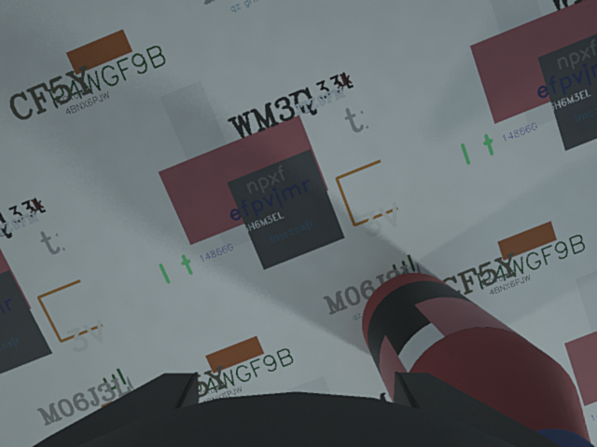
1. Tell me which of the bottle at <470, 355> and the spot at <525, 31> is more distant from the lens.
the spot at <525, 31>
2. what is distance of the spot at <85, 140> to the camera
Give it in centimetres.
18.2 centimetres
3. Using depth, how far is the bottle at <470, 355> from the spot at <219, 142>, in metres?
0.138 metres
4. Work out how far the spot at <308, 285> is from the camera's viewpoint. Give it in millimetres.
194 millimetres
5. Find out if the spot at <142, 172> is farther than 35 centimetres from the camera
no
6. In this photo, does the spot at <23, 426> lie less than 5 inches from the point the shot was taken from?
no
